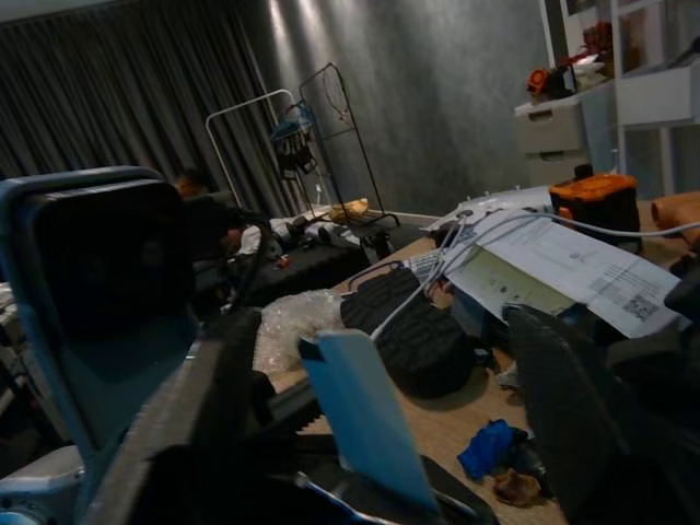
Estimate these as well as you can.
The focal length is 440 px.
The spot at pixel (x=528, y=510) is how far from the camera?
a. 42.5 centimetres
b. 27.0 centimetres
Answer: b.
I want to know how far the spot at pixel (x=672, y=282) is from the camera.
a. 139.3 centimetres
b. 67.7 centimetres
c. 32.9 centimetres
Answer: c.
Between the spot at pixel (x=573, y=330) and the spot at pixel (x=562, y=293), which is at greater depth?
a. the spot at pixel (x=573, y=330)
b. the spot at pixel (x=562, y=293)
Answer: b.
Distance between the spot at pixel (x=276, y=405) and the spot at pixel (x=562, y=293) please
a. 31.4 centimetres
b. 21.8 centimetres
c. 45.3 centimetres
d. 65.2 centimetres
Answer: a.
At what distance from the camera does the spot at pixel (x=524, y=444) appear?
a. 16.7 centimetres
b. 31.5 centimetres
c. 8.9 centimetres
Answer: b.
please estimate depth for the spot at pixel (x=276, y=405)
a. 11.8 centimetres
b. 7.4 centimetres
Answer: a.
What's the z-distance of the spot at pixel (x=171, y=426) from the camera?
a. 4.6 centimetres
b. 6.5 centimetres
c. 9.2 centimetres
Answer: b.
